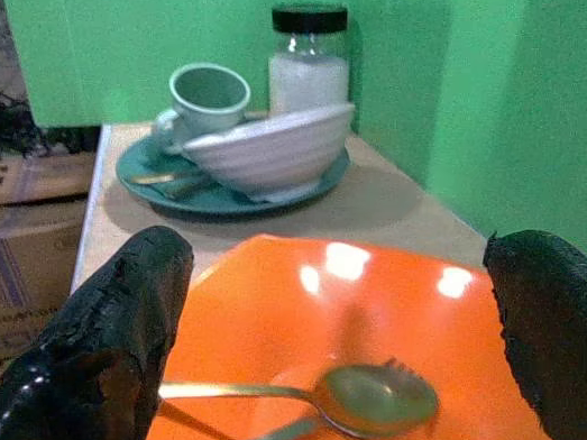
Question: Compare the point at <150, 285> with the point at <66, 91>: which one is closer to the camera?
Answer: The point at <150, 285>.

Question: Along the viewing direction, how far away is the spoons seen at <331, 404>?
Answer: 0.206 m.

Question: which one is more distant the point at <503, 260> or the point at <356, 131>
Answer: The point at <356, 131>.

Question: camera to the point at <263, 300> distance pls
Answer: 0.246 m.

